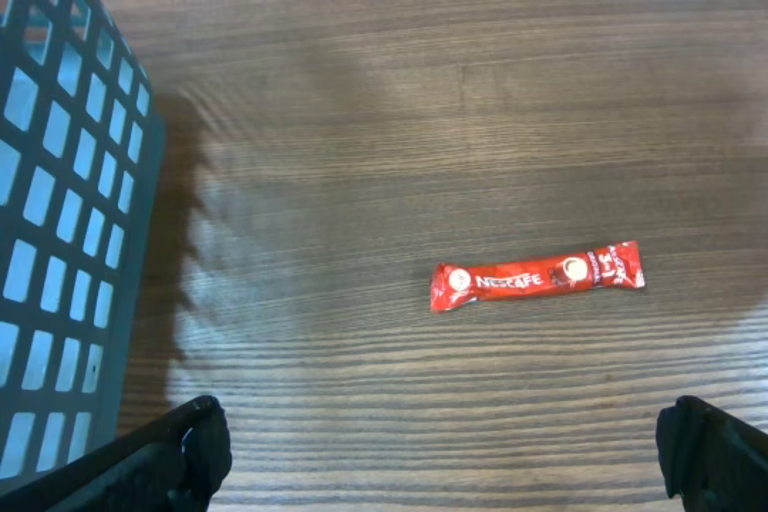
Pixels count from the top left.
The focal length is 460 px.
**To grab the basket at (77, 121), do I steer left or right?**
left

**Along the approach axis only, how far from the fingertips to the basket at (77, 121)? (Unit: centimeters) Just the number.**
17.7

